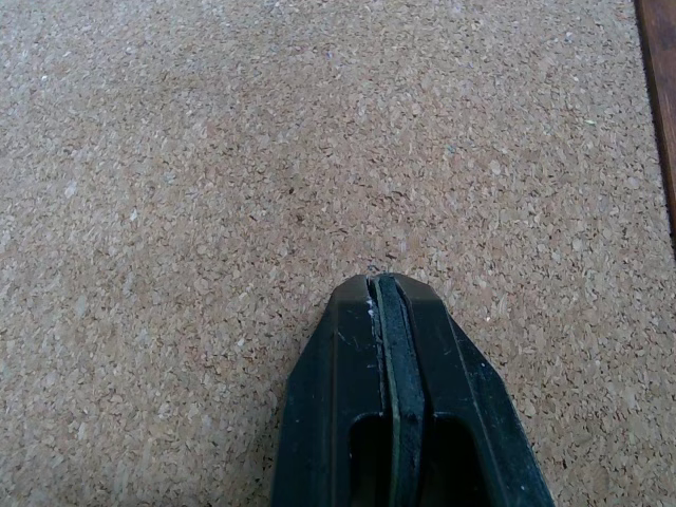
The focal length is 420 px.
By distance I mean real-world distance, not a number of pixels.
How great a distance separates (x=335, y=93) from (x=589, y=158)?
7.8cm

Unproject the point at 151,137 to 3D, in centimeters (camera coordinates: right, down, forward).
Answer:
(-6.0, -3.8, 13.2)

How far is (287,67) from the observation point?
0.139 meters

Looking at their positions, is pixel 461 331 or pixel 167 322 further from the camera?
pixel 167 322

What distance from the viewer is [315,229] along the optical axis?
0.374 ft

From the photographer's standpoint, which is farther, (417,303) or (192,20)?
(192,20)

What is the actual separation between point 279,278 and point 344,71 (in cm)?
7.4

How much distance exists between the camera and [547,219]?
0.110 m

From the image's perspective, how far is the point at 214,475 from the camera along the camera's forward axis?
0.092 metres

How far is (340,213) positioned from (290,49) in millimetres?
67

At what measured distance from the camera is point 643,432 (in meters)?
0.089

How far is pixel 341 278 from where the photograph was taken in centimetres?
10.8

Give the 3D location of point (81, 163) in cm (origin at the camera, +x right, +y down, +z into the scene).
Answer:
(-8.2, -2.9, 13.1)

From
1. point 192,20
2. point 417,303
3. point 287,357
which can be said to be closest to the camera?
point 417,303

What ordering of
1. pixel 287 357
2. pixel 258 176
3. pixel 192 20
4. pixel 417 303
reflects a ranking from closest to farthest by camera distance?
pixel 417 303, pixel 287 357, pixel 258 176, pixel 192 20

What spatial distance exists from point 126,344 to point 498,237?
0.100 m

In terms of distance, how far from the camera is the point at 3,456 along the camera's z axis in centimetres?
9.8

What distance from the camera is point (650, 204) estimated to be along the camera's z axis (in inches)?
4.29

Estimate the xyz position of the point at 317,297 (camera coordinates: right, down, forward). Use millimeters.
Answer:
(-5, 11, 106)

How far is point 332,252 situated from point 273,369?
0.033 meters

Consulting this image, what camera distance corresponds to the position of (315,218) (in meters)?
0.115

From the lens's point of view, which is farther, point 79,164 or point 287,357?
point 79,164
